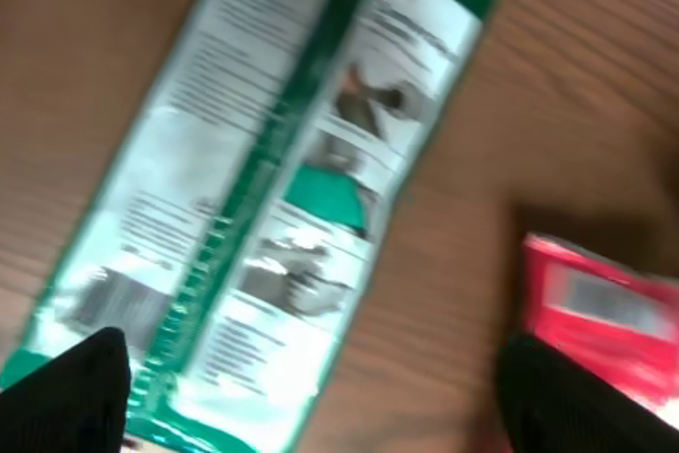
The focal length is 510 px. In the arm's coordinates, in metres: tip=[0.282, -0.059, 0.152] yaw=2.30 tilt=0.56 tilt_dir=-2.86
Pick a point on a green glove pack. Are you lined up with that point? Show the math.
Green glove pack: pixel (217, 261)
Going straight down, the gripper lands at: (223, 262)
Gap right in the picture ≈ -0.003 m
Gap up in the picture ≈ 0.000 m
Picture right, in the arm's axes = (cos(yaw), sin(yaw)) = (cos(2.30), sin(2.30)) = (-0.666, 0.746)
Picture up, in the arm's axes = (-sin(yaw), cos(yaw)) = (-0.746, -0.666)
Move = gap right × picture right + gap up × picture up = -0.003 × (-0.666, 0.746) + 0.000 × (-0.746, -0.666) = (0.002, -0.002) m
Goal = tip + move = (0.282, -0.059) + (0.002, -0.002) = (0.284, -0.061) m
Length of the move = √(0.002² + (-0.002)²) = 0.003 m
Lined up (within 0.02 m)? 0.003 < 0.02, so yes
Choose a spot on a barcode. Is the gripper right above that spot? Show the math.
Barcode: pixel (120, 302)
Going straight down, the gripper lands at: (223, 262)
Gap right in the picture ≈ -0.046 m
Gap up in the picture ≈ -0.018 m
Picture right, in the arm's axes = (cos(yaw), sin(yaw)) = (cos(2.30), sin(2.30)) = (-0.666, 0.746)
Picture up, in the arm's axes = (-sin(yaw), cos(yaw)) = (-0.746, -0.666)
Move = gap right × picture right + gap up × picture up = -0.046 × (-0.666, 0.746) + (-0.018) × (-0.746, -0.666) = (0.044, -0.022) m
Goal = tip + move = (0.282, -0.059) + (0.044, -0.022) = (0.326, -0.081) m
Length of the move = √(0.044² + (-0.022)²) = 0.049 m
Lined up (within 0.02 m)? 0.049 ≥ 0.02, so no
